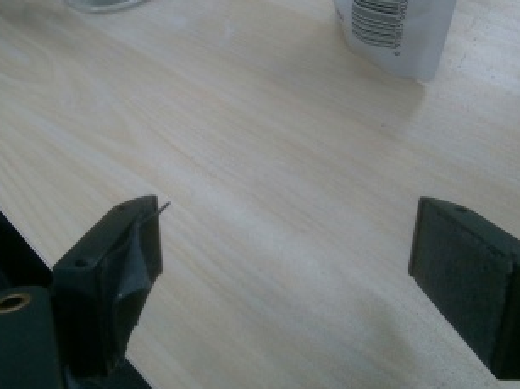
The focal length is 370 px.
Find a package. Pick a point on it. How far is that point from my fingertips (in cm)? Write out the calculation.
Where the fingertips would meet: at (280, 221), depth: about 11.2 cm
Package: at (395, 19), depth: about 15.8 cm
Ahead = object depth - fingertip depth = 15.8 - 11.2 = 4.6 cm
Right of the fingertips: about 5.3 cm
Down from the fingertips: about -8.4 cm
Distance = sqrt(ahead^2 + right^2 + down^2) = sqrt(4.6^2 + 5.3^2 + (-8.4)^2) = 10.9 cm
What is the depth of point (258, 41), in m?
0.213
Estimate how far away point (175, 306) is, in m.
0.133
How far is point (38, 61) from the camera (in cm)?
23.5
